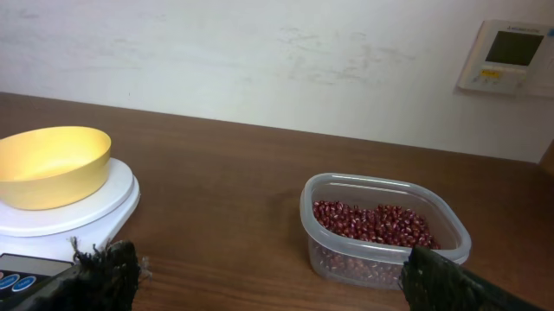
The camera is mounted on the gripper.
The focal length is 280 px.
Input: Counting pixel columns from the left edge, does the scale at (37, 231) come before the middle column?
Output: yes
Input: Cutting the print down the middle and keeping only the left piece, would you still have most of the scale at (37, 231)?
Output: yes
